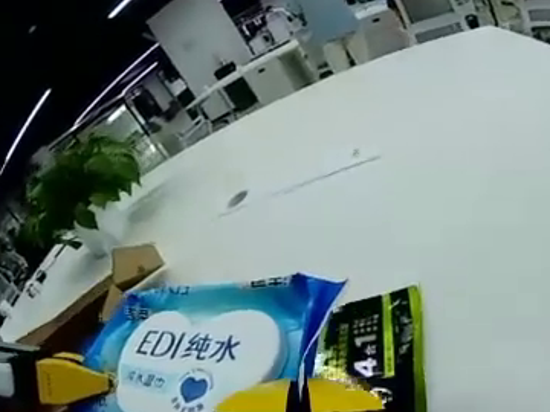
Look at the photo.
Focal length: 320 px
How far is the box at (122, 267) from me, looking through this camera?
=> About 14.0 in.
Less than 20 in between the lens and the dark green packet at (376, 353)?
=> Yes.
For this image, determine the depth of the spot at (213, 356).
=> About 5.5 in.
